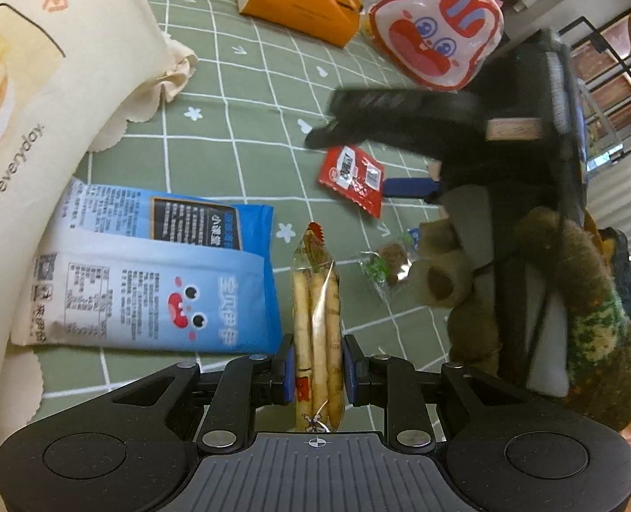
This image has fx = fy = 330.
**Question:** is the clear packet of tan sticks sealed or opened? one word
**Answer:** Sealed

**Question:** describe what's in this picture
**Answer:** A black gripper holds a clear packet of thin tan sticks over a green grid-patterned tablecloth with snack packages on it, and another gripper-like device is at the right.

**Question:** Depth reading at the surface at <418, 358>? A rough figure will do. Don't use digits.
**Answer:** twenty-five centimetres

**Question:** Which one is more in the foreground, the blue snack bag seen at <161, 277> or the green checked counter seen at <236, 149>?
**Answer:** the blue snack bag

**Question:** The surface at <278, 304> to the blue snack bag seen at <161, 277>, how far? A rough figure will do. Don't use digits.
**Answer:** eight centimetres

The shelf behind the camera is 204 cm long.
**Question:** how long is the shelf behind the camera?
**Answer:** The shelf behind the camera is 204 cm long.

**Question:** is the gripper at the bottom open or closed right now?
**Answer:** Closed around a clear packet

